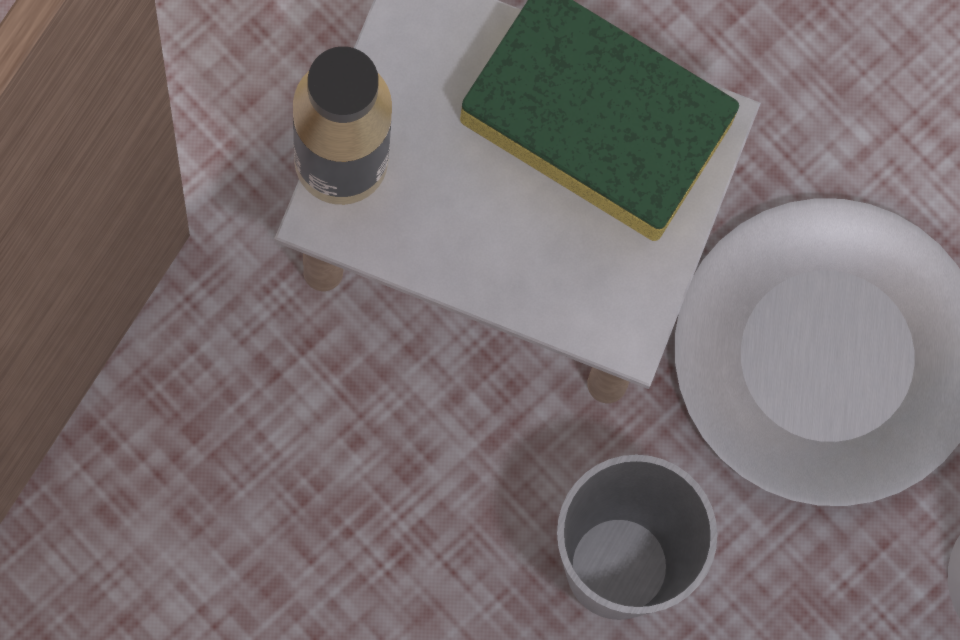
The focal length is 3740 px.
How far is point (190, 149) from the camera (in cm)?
180.7
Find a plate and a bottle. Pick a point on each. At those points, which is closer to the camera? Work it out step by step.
Plate: at (824, 352), depth ≈ 179.5 cm
Bottle: at (342, 127), depth ≈ 159.3 cm
Comparison: 159.3 < 179.5
Closer: bottle
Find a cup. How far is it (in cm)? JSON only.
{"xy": [635, 536], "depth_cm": 177.3}
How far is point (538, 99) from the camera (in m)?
1.685
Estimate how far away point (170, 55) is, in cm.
181.6
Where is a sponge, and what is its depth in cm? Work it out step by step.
Position in the image: (599, 113)
Opposite edges: (496, 49), (700, 174)
Size in the image = √((700 - 496)² + (174 - 49)²) = 239 px
True size ≈ 10.8 cm
Distance = focal length × true size / size in the image = 3740 × 10.8 / 239 = 169.0 cm
